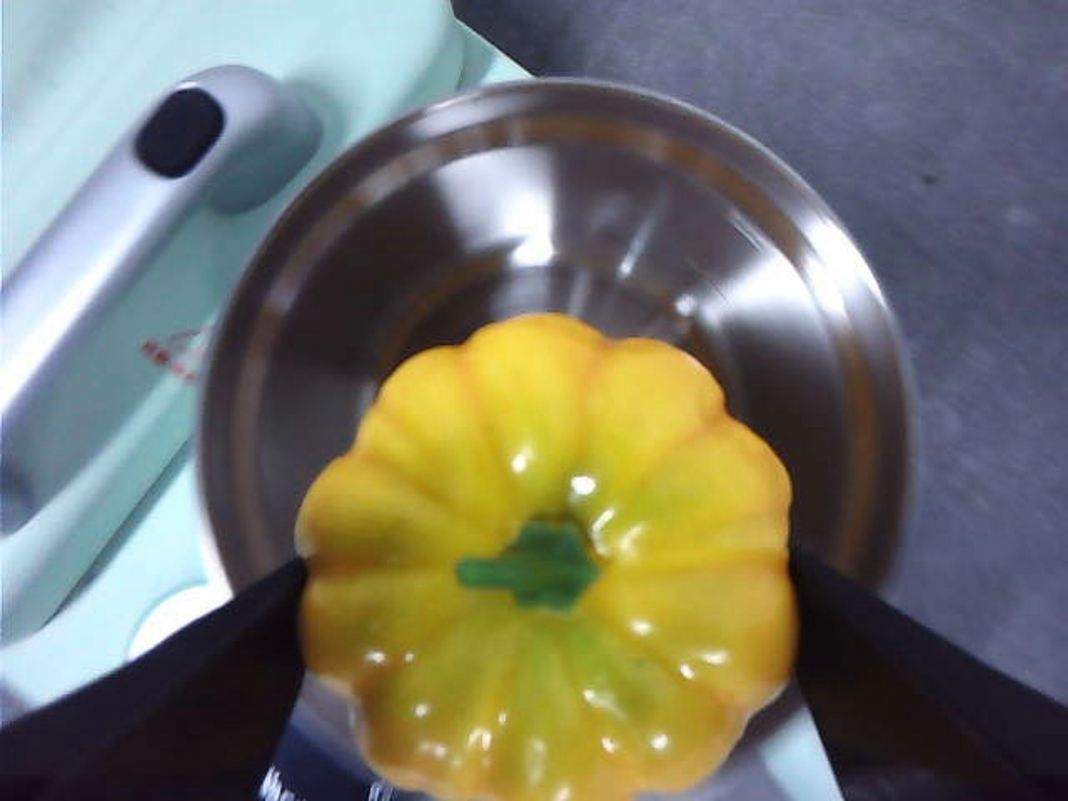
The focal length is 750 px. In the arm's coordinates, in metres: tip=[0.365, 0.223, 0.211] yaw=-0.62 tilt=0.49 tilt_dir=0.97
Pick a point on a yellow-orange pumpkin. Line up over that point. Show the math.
Yellow-orange pumpkin: pixel (549, 553)
Where the gripper would land: (553, 578)
Gap right in the image ≈ -0.001 m
Gap up in the image ≈ 0.007 m
Image right, in the arm's axes = (cos(yaw), sin(yaw)) = (cos(-0.62), sin(-0.62)) = (0.814, -0.581)
Image up, in the arm's axes = (-sin(yaw), cos(yaw)) = (0.581, 0.814)
Move = gap right * image right + gap up * image up = -0.001 * (0.814, -0.581) + 0.007 * (0.581, 0.814) = (0.003, 0.006) m
New position = tip + move = (0.365, 0.223) + (0.003, 0.006) = (0.368, 0.229) m
Distance to move = sqrt(0.003^2 + 0.006^2) = 0.007 m
Lined up already (within 0.02 m)? 0.007 < 0.02, so yes
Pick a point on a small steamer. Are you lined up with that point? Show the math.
Small steamer: pixel (551, 301)
Where the gripper would land: (553, 578)
Gap right in the image ≈ -0.001 m
Gap up in the image ≈ 0.065 m
Image right, in the arm's axes = (cos(yaw), sin(yaw)) = (cos(-0.62), sin(-0.62)) = (0.814, -0.581)
Image up, in the arm's axes = (-sin(yaw), cos(yaw)) = (0.581, 0.814)
Move = gap right * image right + gap up * image up = -0.001 * (0.814, -0.581) + 0.065 * (0.581, 0.814) = (0.037, 0.053) m
New position = tip + move = (0.365, 0.223) + (0.037, 0.053) = (0.402, 0.276) m
Distance to move = sqrt(0.037^2 + 0.053^2) = 0.065 m
Lined up (within 0.02 m)? 0.065 >= 0.02, so no
